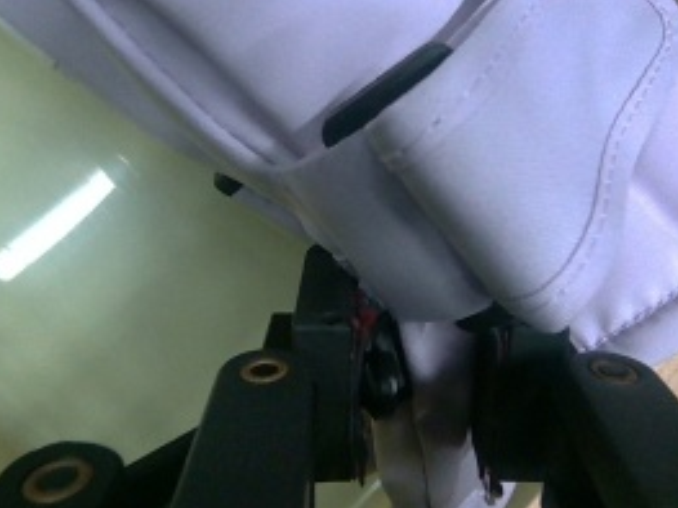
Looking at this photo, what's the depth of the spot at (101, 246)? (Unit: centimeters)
16 cm
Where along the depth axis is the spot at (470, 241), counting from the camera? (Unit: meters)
0.07 m
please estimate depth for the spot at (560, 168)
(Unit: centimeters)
7 cm
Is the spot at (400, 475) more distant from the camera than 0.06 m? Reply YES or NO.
YES
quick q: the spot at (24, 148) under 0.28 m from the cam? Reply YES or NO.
YES
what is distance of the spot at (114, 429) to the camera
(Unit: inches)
6 in
